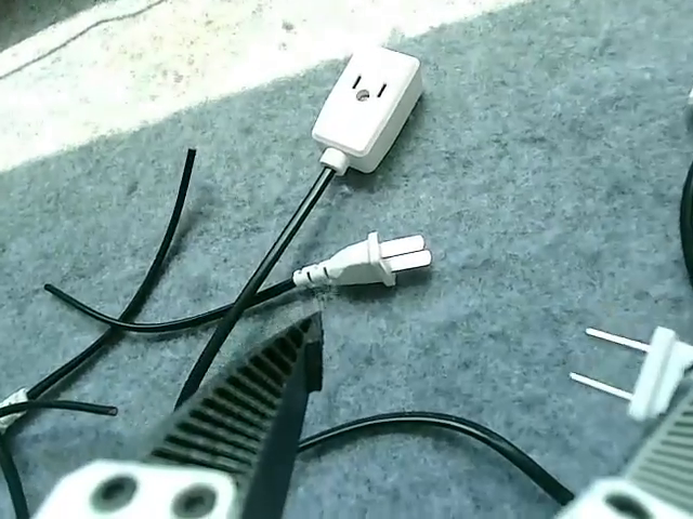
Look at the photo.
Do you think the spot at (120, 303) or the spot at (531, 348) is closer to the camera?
spot at (531, 348)
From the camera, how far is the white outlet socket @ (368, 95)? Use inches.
7.9
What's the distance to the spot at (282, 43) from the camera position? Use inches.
9.6
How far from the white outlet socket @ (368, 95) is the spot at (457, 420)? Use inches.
5.1
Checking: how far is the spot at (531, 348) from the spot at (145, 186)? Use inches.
7.4
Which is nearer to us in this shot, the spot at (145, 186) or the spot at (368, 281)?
spot at (368, 281)
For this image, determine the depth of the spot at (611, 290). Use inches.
7.0
